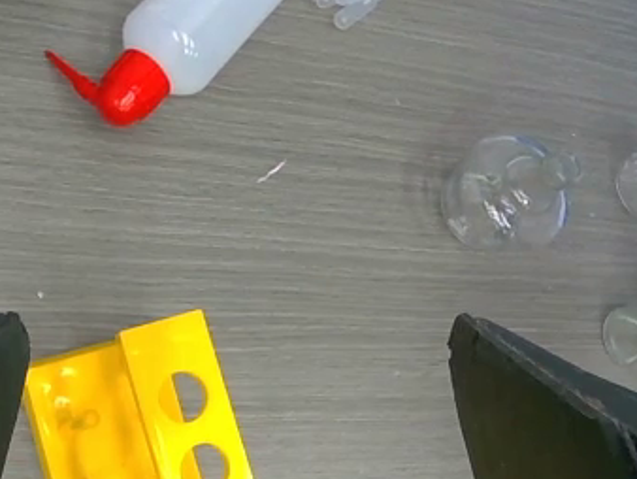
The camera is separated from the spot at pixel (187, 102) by 448 millimetres.
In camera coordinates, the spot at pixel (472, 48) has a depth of 559 millimetres.
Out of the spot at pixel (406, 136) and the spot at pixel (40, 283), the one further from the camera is the spot at pixel (406, 136).
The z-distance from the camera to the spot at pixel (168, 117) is 440 millimetres.
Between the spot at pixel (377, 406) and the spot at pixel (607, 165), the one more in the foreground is the spot at pixel (377, 406).
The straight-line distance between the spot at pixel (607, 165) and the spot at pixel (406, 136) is 179 millimetres.
